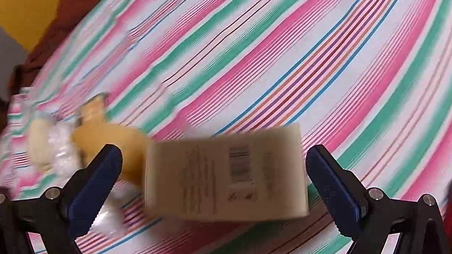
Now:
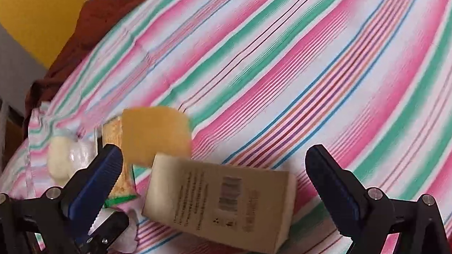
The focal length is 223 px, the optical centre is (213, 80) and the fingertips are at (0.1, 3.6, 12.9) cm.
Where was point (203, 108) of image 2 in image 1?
[185, 87]
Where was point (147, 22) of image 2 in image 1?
[129, 0]
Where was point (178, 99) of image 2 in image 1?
[159, 78]
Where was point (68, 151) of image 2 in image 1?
[48, 135]
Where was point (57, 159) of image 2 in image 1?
[38, 143]
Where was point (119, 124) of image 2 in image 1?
[98, 104]
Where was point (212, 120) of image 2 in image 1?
[193, 99]
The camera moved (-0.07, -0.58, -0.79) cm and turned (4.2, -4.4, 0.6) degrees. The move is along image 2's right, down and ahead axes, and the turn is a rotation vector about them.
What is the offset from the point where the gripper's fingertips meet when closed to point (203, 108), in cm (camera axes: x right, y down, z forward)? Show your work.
In image 1: (185, 87)
Lens distortion: small
With the camera's turn undone = (185, 87) rotated by (-4.2, 4.4, -0.6) degrees = (202, 104)
Parallax in y = 104 − 108 = -4 px, too small to triangulate
Depth ≈ 21.7 cm
Right of the camera = (x − centre x) × depth ÷ focal length = (203 − 213) × 21.7 ÷ 223 = -1.0 cm
Down from the camera = (y − centre y) × depth ÷ focal length = (108 − 80) × 21.7 ÷ 223 = 2.7 cm
From the fingertips = (right, down, depth) − fingertips = (-1.0, 2.7, 21.7) − (0.1, 3.6, 12.9) = (-1.1, -0.9, 8.8) cm
Between the fingers? no
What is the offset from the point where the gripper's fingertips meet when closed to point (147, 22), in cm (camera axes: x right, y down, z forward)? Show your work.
In image 1: (129, 0)
Lens distortion: too large to triangulate
Depth ≈ 31.5 cm
Right of the camera ≈ -9.9 cm
Down from the camera ≈ -8.6 cm
From the fingertips = (right, down, depth) − fingertips = (-9.9, -8.6, 31.5) − (0.1, 3.6, 12.9) = (-10.0, -12.2, 18.6) cm
Between the fingers? no
